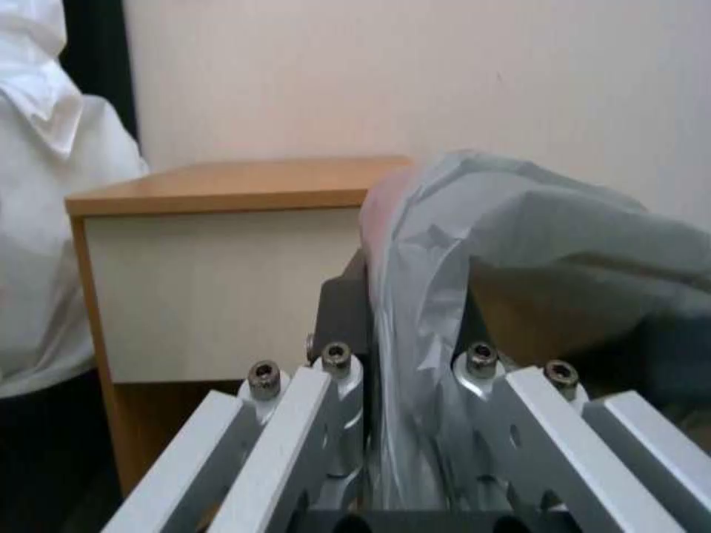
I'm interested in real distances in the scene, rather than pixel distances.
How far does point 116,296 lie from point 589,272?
0.428m

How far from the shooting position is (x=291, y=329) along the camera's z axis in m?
0.396

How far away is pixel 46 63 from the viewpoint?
0.467 meters

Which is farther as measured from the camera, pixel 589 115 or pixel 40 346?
pixel 589 115

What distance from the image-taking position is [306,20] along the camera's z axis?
2.053 feet

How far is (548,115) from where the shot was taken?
0.658m

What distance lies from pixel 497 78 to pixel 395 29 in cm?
19.3

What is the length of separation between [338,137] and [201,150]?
0.259 meters

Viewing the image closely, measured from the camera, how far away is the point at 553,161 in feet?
2.227

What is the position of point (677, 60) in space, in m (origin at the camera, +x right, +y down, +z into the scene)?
(0.572, -0.276, 0.637)

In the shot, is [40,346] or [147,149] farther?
[147,149]

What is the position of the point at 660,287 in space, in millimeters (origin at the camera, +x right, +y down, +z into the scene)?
(112, 6, 131)

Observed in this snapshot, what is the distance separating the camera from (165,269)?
37.9 cm

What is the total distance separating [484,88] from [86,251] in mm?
627

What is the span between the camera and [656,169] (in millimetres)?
679

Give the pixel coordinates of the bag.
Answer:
(518, 215)

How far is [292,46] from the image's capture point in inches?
24.99

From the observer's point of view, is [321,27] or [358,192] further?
[321,27]
